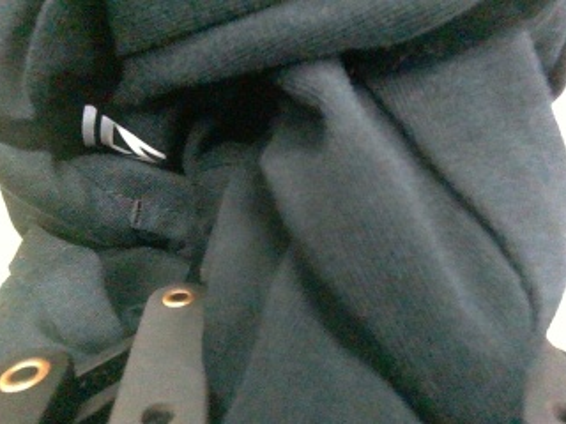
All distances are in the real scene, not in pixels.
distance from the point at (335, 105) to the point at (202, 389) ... 50 mm.
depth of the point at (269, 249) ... 68 mm.
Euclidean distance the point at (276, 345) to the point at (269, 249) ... 16 mm.
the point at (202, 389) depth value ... 61 mm.
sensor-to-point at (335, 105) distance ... 62 mm.
